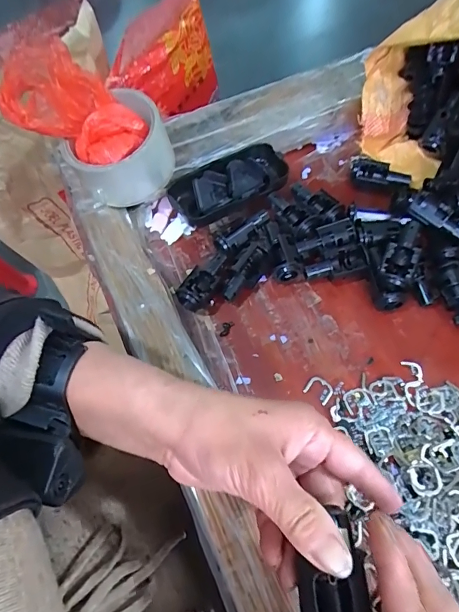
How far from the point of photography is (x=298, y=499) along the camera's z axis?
0.595ft

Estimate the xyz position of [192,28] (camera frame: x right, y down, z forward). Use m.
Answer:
(-0.058, -0.434, 0.650)

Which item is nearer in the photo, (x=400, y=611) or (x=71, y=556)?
(x=400, y=611)

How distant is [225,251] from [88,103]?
163 mm

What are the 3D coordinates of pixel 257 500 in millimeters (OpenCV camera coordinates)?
(12, 86, 183)

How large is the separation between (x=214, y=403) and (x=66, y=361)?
89 mm

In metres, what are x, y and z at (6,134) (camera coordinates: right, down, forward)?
(-0.339, -0.261, 0.632)

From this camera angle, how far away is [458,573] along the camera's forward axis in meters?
0.252

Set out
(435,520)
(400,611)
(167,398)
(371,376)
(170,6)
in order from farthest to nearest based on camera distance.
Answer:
(170,6) → (371,376) → (435,520) → (167,398) → (400,611)

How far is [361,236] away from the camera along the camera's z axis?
0.353 meters

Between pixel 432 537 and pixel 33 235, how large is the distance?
0.864 meters

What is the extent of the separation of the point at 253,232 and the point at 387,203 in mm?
131

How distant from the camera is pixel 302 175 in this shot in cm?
41.1

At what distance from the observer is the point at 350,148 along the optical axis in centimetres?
42.6

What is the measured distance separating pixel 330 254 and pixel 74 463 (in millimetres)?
247

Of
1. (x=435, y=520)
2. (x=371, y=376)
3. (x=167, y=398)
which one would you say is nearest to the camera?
(x=167, y=398)

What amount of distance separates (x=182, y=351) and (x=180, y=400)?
0.345ft

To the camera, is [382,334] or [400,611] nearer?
[400,611]

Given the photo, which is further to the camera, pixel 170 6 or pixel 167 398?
pixel 170 6

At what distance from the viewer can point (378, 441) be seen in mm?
290

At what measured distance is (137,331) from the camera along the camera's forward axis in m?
0.321

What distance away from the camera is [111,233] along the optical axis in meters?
0.363

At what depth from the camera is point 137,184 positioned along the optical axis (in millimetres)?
349
